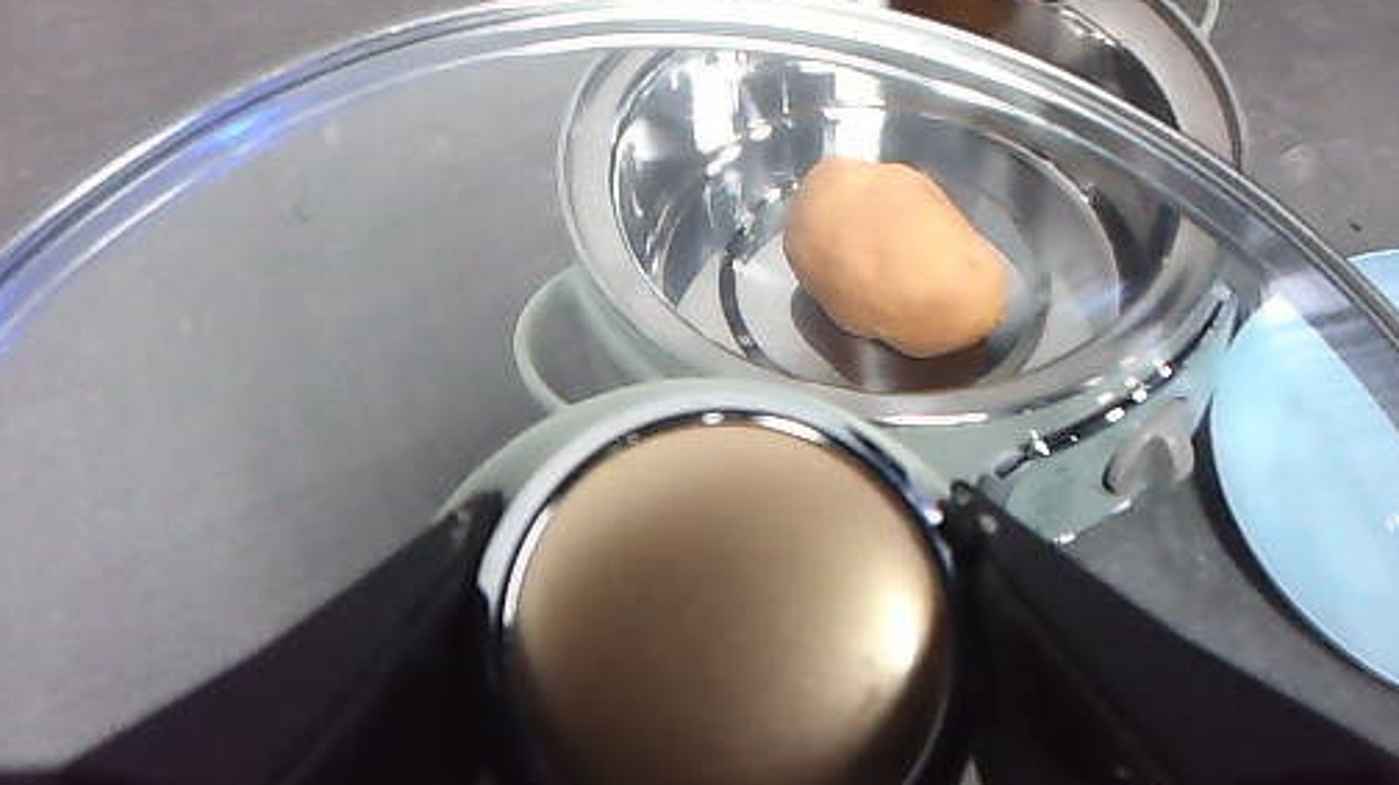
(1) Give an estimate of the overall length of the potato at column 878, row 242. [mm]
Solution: around 90 mm
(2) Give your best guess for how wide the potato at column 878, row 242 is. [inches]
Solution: Roughly 2.4 in.
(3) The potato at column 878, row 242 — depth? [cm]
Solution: Around 45.2 cm.
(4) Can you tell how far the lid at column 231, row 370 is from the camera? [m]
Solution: It's about 0.573 m away.
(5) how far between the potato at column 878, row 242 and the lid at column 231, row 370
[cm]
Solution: It comes to 30.8 cm.
